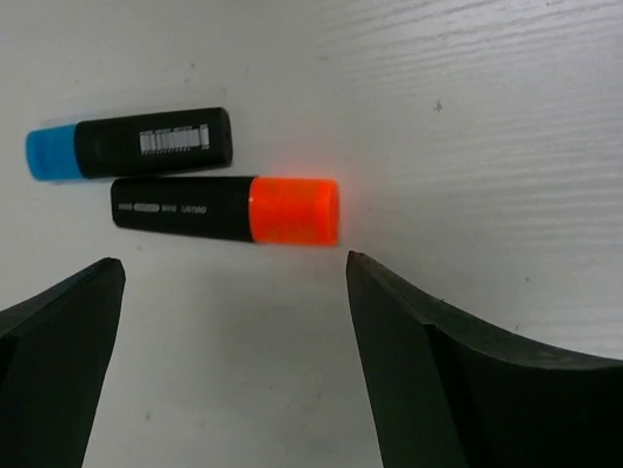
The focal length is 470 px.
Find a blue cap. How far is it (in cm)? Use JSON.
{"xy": [51, 147], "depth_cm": 21.8}
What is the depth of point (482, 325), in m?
0.087
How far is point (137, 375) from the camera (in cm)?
24.0
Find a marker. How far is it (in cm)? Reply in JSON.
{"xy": [246, 208], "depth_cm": 18.2}
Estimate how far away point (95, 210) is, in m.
0.234
